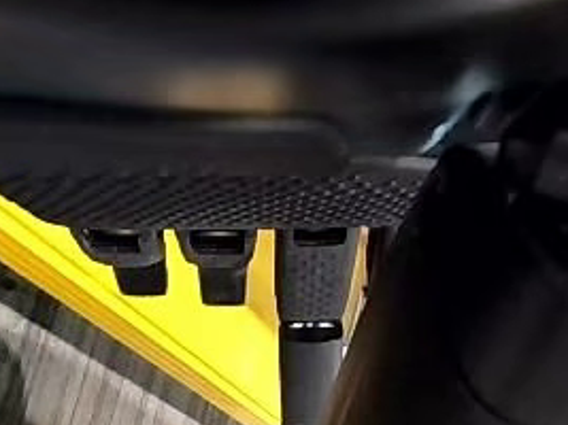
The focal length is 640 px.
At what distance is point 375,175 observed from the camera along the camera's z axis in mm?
79

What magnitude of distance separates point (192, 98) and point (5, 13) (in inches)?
0.64

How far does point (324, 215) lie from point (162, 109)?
0.033m

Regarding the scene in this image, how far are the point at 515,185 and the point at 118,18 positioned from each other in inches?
1.49

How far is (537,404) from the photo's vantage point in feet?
0.185

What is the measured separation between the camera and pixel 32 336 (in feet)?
2.125

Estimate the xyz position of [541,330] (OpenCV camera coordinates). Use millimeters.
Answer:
(23, 10, 56)

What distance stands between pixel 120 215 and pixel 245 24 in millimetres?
44

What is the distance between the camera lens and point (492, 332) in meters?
0.058

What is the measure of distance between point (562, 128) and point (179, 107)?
1.34 inches

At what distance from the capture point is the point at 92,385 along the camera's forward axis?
2.327ft

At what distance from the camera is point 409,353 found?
6.5 cm

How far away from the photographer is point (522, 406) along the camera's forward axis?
0.057 metres

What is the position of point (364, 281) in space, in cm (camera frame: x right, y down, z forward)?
(1.8, 1.5, 14.1)

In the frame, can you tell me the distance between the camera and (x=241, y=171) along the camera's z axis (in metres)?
0.069

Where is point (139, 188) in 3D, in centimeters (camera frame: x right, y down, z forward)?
(-1.9, -0.3, 8.6)

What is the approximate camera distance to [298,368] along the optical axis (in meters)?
0.143
